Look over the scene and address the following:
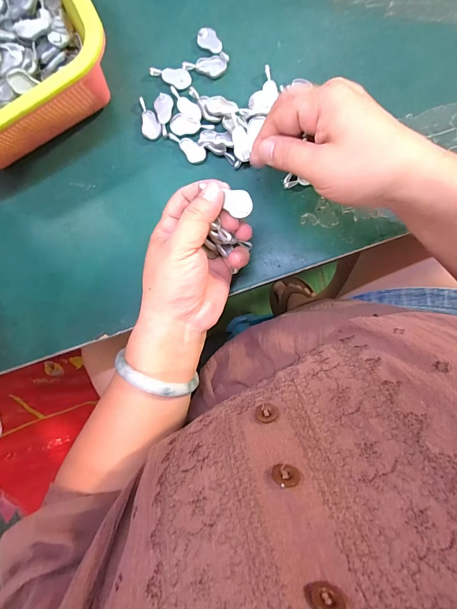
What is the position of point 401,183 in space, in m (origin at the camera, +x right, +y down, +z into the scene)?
(0.100, -0.070, 0.187)

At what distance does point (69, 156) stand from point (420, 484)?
0.379 meters

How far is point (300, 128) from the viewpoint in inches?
8.32

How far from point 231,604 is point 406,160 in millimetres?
227

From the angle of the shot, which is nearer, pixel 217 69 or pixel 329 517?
pixel 329 517

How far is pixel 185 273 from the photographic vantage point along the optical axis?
0.222 m

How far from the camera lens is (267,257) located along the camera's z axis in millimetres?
297

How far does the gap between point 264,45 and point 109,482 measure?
1.309 ft

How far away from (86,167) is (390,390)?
329mm

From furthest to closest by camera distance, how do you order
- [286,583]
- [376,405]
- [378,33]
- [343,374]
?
[378,33], [343,374], [376,405], [286,583]

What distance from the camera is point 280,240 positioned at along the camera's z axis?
0.975ft

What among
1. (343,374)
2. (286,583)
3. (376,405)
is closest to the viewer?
(286,583)

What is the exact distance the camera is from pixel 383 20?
0.289 meters

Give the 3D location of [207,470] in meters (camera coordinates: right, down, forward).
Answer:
(-0.011, 0.084, 0.163)

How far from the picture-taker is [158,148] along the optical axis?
0.313m

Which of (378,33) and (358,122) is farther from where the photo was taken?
(378,33)

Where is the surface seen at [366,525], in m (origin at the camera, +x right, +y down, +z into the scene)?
(0.056, 0.091, 0.133)

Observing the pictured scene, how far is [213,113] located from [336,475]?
0.302 metres

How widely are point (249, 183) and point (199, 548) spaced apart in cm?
27.2

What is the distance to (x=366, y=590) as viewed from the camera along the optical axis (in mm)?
119

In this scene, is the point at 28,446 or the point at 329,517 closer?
the point at 329,517

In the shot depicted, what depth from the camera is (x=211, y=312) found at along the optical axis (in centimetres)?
24.9

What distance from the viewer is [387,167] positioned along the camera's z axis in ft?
0.599
